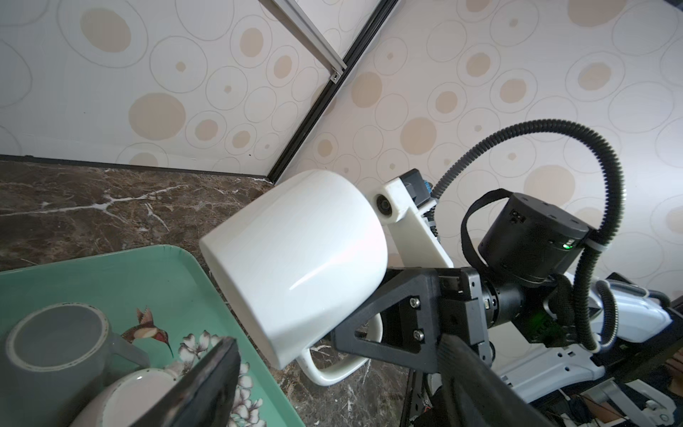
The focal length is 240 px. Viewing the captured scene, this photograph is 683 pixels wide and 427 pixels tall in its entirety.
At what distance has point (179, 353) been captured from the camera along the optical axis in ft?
1.027

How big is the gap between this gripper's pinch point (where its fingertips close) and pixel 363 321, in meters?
0.062

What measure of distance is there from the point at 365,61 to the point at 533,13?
437mm

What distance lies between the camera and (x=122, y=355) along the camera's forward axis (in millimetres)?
217

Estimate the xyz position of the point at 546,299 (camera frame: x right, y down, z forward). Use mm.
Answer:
(191, 74, 219)

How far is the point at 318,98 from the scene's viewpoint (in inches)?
32.29

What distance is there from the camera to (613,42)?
0.542 meters

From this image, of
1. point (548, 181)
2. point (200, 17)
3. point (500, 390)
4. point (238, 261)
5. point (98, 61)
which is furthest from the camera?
point (548, 181)

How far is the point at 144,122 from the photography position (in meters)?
0.488

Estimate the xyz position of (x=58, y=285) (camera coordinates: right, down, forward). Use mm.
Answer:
(-331, 80, 282)

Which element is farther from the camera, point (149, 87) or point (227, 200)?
point (227, 200)

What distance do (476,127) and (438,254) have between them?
2.000 ft

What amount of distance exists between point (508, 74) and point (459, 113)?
0.137m

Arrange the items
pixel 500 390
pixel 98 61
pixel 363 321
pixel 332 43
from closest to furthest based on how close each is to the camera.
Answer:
pixel 500 390
pixel 363 321
pixel 98 61
pixel 332 43

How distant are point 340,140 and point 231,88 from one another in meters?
0.369

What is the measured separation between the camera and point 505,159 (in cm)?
64.2

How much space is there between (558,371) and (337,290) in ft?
1.514

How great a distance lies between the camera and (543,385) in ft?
1.219

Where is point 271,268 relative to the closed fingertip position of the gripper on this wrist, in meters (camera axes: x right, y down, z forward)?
(-0.031, -0.027, 0.015)

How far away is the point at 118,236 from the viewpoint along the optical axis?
0.372 metres

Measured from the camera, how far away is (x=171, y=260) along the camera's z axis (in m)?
0.397

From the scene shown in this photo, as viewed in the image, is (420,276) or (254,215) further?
(420,276)

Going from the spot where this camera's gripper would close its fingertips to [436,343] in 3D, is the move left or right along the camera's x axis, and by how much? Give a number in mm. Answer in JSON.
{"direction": "right", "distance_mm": 70}

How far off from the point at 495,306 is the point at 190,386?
232 millimetres

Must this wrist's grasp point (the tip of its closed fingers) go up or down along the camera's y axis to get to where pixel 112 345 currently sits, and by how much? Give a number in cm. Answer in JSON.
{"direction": "down", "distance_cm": 5.6}

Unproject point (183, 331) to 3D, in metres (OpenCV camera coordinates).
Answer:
(-0.218, 0.155, 0.335)
